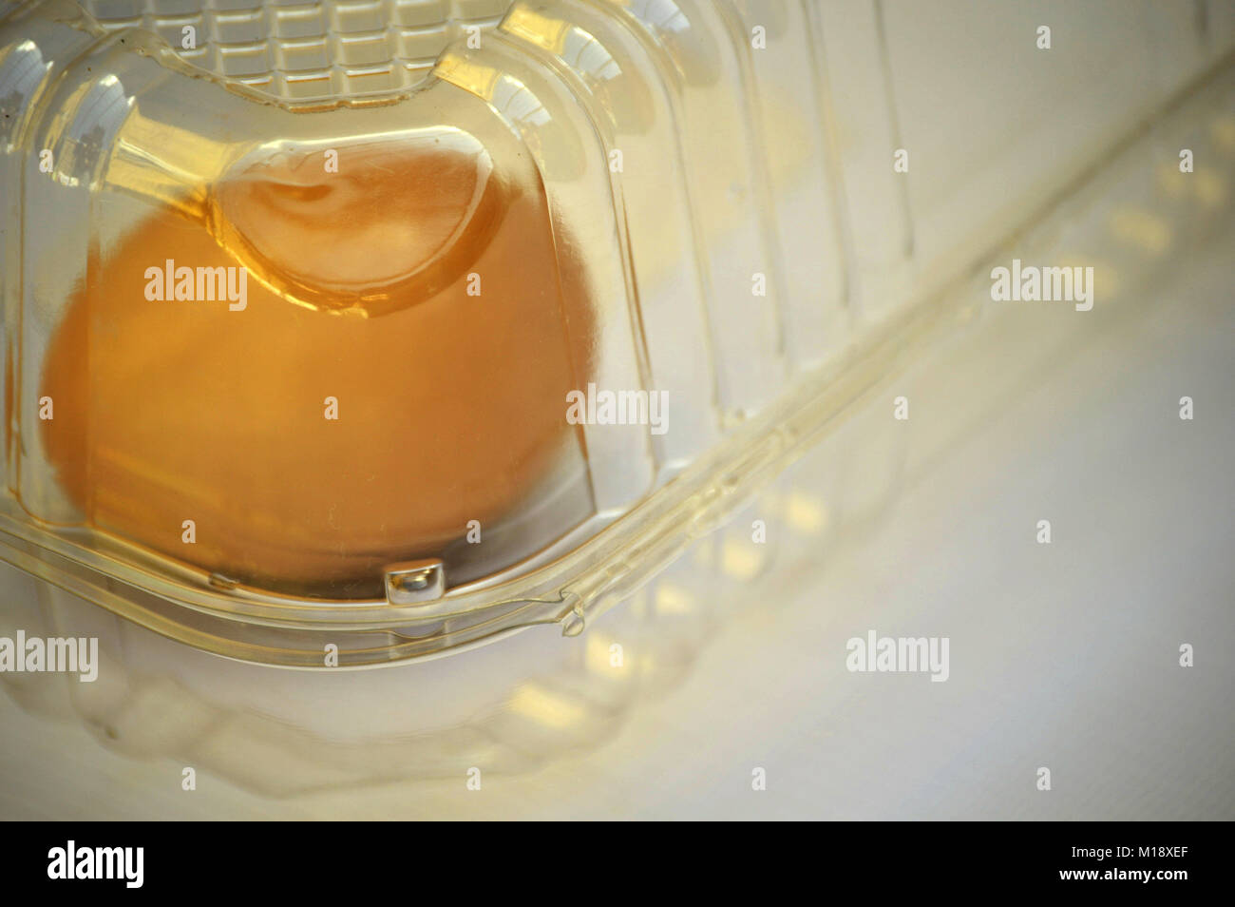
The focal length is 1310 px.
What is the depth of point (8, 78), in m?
0.124
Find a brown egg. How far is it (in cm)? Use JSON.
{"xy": [293, 359], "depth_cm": 12.6}
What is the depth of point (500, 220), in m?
0.125
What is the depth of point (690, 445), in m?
0.125
